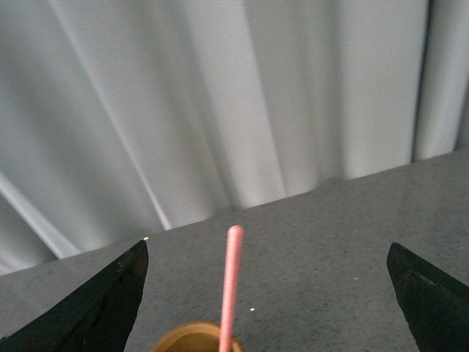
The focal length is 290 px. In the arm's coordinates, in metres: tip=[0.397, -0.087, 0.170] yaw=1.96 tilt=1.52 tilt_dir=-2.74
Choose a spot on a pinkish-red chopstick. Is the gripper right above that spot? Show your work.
Pinkish-red chopstick: at (230, 286)
Going straight down, the gripper lands: below the picture
Gap right in the picture ≈ -0.030 m
Gap up in the picture ≈ 0.038 m
Picture right, in the arm's axes = (cos(yaw), sin(yaw)) = (cos(1.96), sin(1.96)) = (-0.379, 0.925)
Picture up, in the arm's axes = (-sin(yaw), cos(yaw)) = (-0.925, -0.379)
Move = gap right × picture right + gap up × picture up = -0.030 × (-0.379, 0.925) + 0.038 × (-0.925, -0.379) = (-0.024, -0.042) m
New position = tip + move = (0.397, -0.087) + (-0.024, -0.042) = (0.373, -0.129) m
Length of the move = √((-0.024)² + (-0.042)²) = 0.048 m
Lined up (within 0.02 m)? 0.048 ≥ 0.02, so no
